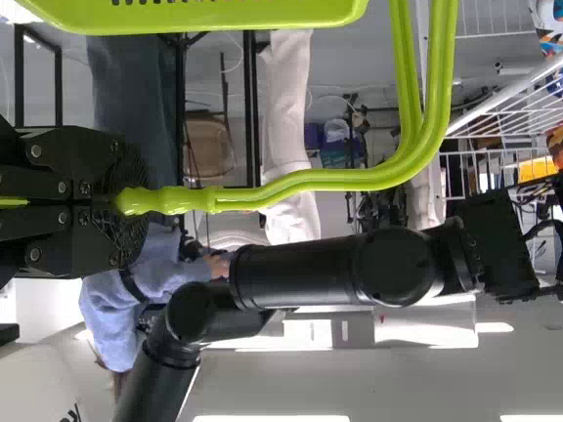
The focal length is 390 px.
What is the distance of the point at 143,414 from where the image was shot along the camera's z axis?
0.459 m

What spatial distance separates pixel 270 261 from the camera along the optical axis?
1.256 feet

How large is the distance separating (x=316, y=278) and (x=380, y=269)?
61 mm

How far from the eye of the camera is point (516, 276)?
0.324 meters

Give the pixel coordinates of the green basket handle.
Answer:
(360, 178)

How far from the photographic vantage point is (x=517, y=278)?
12.74 inches

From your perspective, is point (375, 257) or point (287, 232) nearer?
point (375, 257)

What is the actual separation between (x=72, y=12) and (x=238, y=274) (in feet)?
0.964

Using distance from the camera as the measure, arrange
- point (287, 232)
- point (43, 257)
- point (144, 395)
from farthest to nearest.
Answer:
point (287, 232), point (144, 395), point (43, 257)

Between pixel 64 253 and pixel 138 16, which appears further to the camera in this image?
pixel 138 16

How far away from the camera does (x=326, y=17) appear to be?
13.67 inches

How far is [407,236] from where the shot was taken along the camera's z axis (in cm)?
34.0

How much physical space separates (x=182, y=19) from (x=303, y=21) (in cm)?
11.5

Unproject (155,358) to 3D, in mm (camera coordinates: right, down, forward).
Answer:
(-150, 177, 462)

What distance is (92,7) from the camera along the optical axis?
0.353m

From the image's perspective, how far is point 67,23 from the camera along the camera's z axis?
34.6cm

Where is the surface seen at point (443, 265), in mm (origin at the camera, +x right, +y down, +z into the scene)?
(144, 48, 342)

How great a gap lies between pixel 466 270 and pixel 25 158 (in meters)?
0.330
